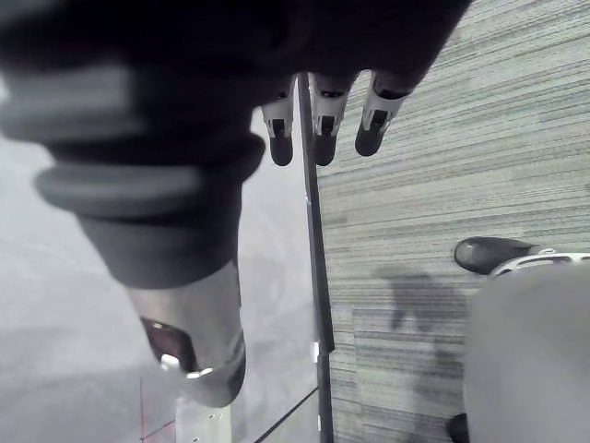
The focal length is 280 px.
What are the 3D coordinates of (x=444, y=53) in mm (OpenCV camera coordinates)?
(352, -392, 622)

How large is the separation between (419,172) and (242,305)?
47.5 cm

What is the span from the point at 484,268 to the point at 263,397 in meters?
0.460

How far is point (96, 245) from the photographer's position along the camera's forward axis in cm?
6.3

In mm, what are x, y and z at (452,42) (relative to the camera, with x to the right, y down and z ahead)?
(366, -413, 616)

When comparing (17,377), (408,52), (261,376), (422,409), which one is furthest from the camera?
(422,409)

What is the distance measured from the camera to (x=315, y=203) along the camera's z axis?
73.0cm

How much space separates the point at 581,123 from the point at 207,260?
2.353 feet

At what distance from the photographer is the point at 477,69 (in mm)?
585

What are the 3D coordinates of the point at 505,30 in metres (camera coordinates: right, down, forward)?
(0.450, -0.408, 0.566)

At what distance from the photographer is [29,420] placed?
0.207 meters

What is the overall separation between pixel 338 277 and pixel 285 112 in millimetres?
597

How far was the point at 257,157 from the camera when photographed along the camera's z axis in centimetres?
6.4

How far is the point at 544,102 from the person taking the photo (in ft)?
1.710

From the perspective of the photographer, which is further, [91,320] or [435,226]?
[435,226]

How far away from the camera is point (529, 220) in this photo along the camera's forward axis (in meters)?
0.514

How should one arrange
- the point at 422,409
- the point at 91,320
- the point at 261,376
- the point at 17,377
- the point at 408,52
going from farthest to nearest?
the point at 422,409 > the point at 261,376 > the point at 91,320 > the point at 17,377 > the point at 408,52

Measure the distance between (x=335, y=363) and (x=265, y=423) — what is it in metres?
0.265

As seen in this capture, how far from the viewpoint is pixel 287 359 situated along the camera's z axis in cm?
52.7

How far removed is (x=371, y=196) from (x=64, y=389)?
62.1 centimetres

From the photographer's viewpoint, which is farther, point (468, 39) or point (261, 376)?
point (468, 39)

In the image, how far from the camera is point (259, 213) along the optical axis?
0.513 meters

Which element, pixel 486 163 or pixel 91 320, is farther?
pixel 486 163
